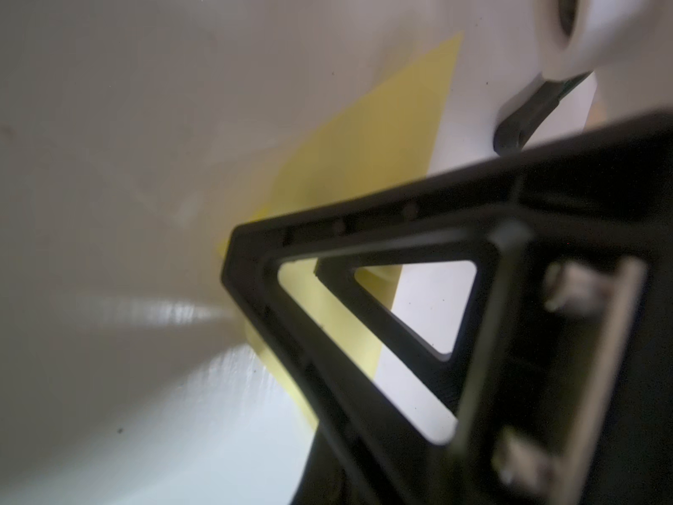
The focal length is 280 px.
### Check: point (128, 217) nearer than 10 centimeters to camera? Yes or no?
Yes

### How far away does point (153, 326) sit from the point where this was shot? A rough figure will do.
Roughly 8 centimeters

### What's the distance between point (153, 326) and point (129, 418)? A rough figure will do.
Roughly 3 centimeters

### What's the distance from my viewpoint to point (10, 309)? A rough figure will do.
Roughly 6 centimeters

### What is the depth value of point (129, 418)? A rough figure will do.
Roughly 9 centimeters

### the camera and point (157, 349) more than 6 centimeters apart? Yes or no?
Yes

